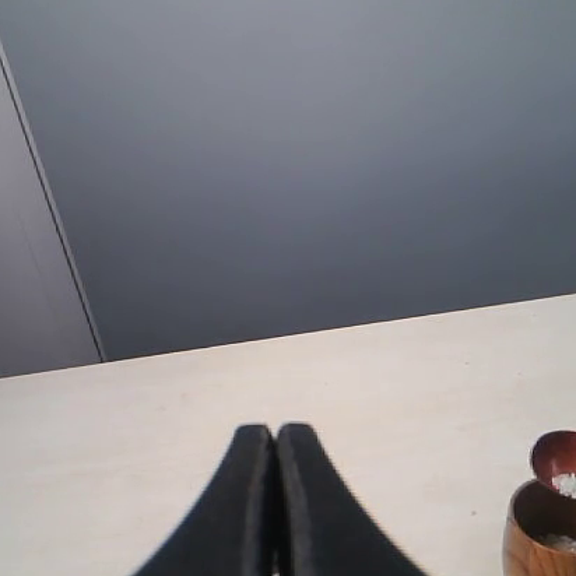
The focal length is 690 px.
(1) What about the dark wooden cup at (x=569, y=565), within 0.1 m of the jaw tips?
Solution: No.
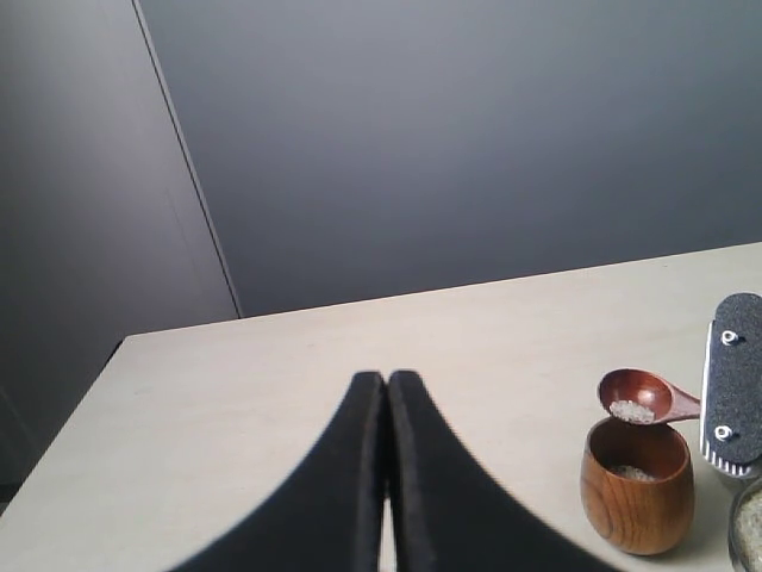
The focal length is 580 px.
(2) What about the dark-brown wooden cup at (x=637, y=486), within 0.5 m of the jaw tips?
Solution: Yes.
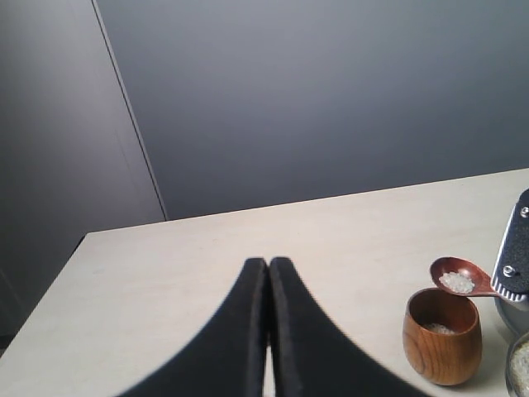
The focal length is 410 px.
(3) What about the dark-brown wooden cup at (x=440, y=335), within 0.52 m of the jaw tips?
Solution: Yes.
